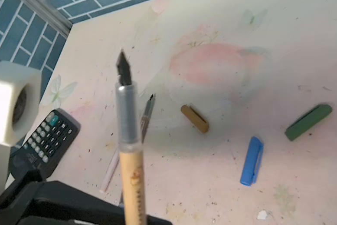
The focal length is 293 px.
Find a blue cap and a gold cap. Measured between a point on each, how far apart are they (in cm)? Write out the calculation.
Blue cap: pixel (252, 160), depth ≈ 36.6 cm
Gold cap: pixel (194, 118), depth ≈ 44.1 cm
Offset across the image ≈ 7.5 cm
Depth offset = 44.1 - 36.6 = 7.5 cm
Total distance = √(offset across the image² + depth offset²) = √(7.5² + 7.5²) = 10.6 cm
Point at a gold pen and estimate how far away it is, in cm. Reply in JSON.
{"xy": [133, 183], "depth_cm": 13.4}
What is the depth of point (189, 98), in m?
0.479
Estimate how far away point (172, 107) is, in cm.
49.0
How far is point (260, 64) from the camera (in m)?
0.434
